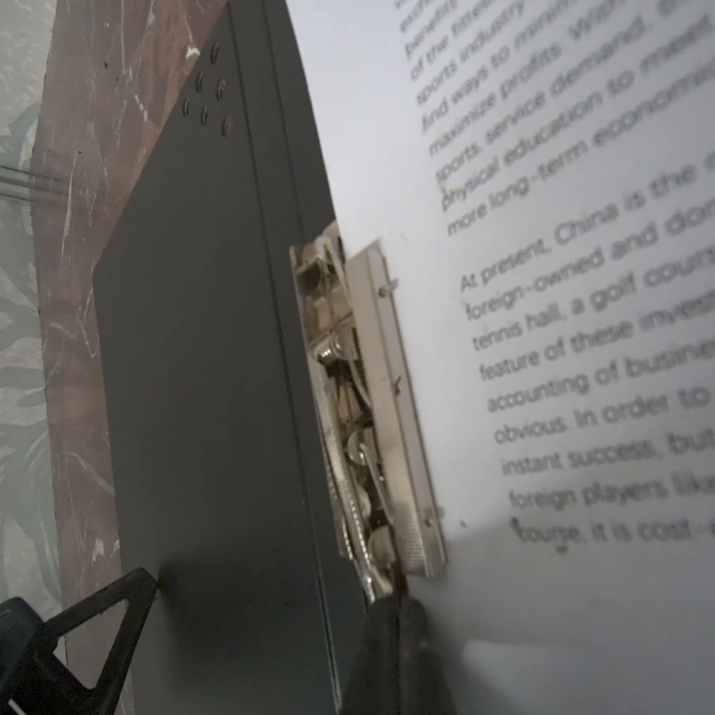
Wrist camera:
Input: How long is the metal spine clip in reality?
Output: about 0.085 metres
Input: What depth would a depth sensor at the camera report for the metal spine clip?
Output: about 0.097 metres
